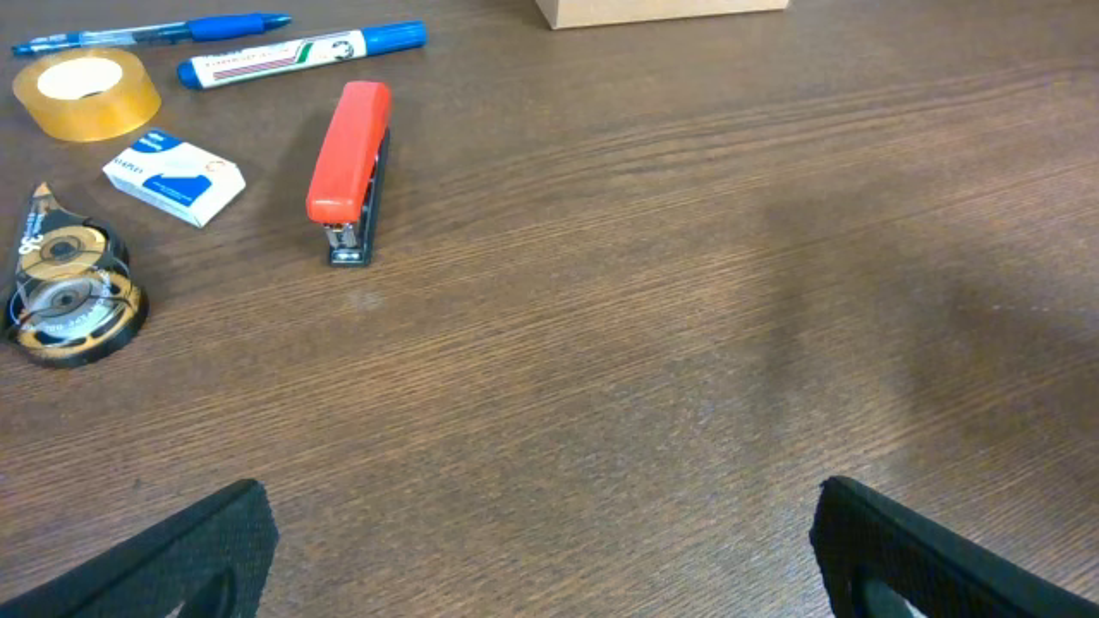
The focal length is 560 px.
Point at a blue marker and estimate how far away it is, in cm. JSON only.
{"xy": [208, 71], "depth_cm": 29.9}
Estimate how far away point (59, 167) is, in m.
0.27
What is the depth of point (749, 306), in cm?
25.9
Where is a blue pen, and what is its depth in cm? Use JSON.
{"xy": [227, 26], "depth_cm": 33.0}
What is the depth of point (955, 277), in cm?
28.2
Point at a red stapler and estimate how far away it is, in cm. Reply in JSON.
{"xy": [349, 174], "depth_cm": 22.6}
